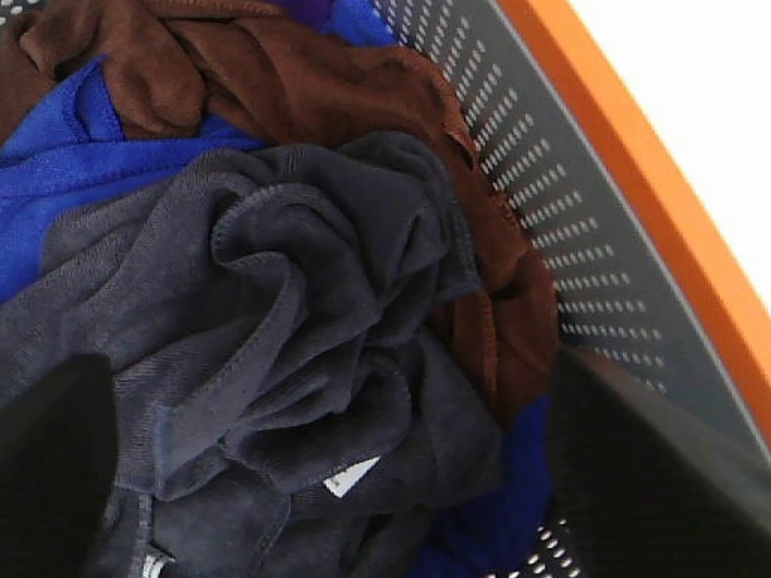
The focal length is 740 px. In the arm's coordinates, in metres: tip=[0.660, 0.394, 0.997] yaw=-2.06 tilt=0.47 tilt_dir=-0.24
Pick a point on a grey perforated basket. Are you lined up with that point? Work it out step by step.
Grey perforated basket: at (481, 80)
Where the gripper would land: (371, 331)
Gap right in the image: about 0.041 m
Gap up in the image: about 0.095 m
Image right, in the arm's axes = (cos(yaw), sin(yaw)) = (cos(-2.06), sin(-2.06)) = (-0.470, -0.883)
Image up, in the arm's axes = (-sin(yaw), cos(yaw)) = (0.883, -0.470)
Move = gap right * image right + gap up * image up = 0.041 * (-0.470, -0.883) + 0.095 * (0.883, -0.470) = (0.065, -0.081) m
New position = tip + move = (0.660, 0.394) + (0.065, -0.081) = (0.725, 0.313) m
Distance to move = sqrt(0.065^2 + (-0.081)^2) = 0.104 m
Lined up (within 0.02 m)? 0.104 >= 0.02, so no
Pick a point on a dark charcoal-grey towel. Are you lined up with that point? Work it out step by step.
Dark charcoal-grey towel: at (288, 318)
Where the gripper would land: (371, 331)
Gap right in the image: about -0.028 m
Gap up in the image: about 0.006 m
Image right, in the arm's axes = (cos(yaw), sin(yaw)) = (cos(-2.06), sin(-2.06)) = (-0.470, -0.883)
Image up, in the arm's axes = (-sin(yaw), cos(yaw)) = (0.883, -0.470)
Move = gap right * image right + gap up * image up = -0.028 * (-0.470, -0.883) + 0.006 * (0.883, -0.470) = (0.018, 0.022) m
New position = tip + move = (0.660, 0.394) + (0.018, 0.022) = (0.678, 0.416) m
Distance to move = sqrt(0.018^2 + 0.022^2) = 0.028 m
Lined up (within 0.02 m)? 0.028 >= 0.02, so no
